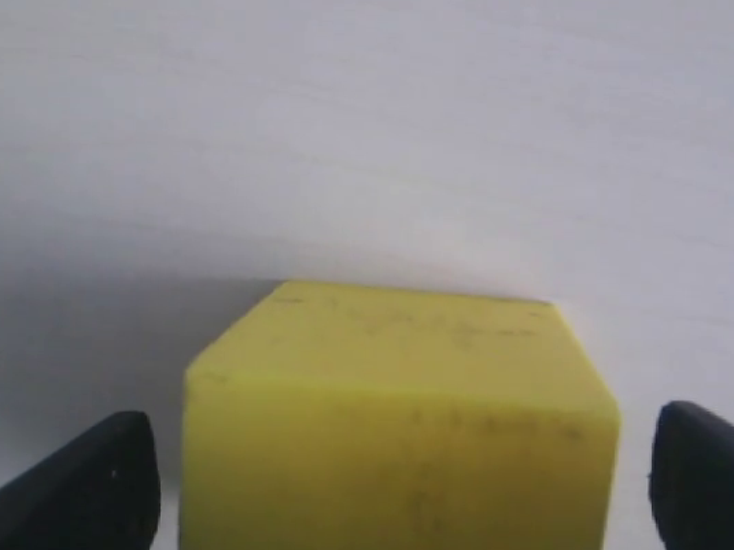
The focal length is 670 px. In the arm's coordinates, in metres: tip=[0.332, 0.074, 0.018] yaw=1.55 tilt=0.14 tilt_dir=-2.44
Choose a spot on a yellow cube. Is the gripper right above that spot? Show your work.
Yellow cube: at (399, 446)
Where the gripper would land: (405, 459)
Error right in the picture ≈ 0.001 m
Error up in the picture ≈ 0.014 m
Picture right, in the arm's axes = (cos(yaw), sin(yaw)) = (cos(1.55), sin(1.55)) = (0.021, 1.000)
Picture up, in the arm's axes = (-sin(yaw), cos(yaw)) = (-1.000, 0.021)
Move = error right × picture right + error up × picture up = 0.001 × (0.021, 1.000) + 0.014 × (-1.000, 0.021) = (-0.014, 0.001) m
Target = tip + move = (0.332, 0.074) + (-0.014, 0.001) = (0.318, 0.075) m
Distance to move = √((-0.014)² + 0.001²) = 0.014 m
Lined up (within 0.02 m)? 0.014 < 0.02, so yes
